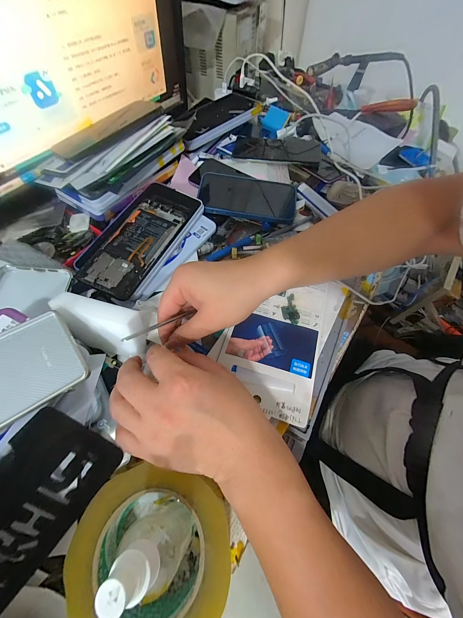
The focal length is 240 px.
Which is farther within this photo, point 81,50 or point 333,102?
point 333,102

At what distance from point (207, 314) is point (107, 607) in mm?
178

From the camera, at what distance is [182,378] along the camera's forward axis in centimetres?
17.6

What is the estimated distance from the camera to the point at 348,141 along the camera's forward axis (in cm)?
46.5

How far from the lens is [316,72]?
0.69 m

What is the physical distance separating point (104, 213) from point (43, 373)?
23.5cm

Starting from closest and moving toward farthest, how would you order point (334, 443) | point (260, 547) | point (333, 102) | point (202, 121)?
point (260, 547) < point (334, 443) < point (202, 121) < point (333, 102)

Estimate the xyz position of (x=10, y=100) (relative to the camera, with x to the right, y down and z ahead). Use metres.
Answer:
(-0.263, -0.249, 0.286)

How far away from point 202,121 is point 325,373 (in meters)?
0.55

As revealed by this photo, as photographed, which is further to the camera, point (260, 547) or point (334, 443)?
point (334, 443)

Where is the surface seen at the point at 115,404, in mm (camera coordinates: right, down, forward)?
(-92, 76, 190)

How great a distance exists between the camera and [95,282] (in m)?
0.30

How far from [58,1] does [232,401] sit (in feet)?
1.57

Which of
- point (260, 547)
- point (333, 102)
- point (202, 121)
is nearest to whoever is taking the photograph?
point (260, 547)

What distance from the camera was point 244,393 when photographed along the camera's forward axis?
0.660ft

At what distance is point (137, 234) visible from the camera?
335 mm

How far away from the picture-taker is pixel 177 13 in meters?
0.40

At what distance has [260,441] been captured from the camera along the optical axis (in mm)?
184

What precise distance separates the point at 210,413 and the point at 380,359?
0.46 m

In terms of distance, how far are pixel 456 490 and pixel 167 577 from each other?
0.27 metres

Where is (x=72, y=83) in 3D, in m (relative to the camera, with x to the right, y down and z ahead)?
(-0.218, -0.308, 0.328)

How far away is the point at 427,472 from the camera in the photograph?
25.8 cm

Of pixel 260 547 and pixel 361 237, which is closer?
pixel 260 547
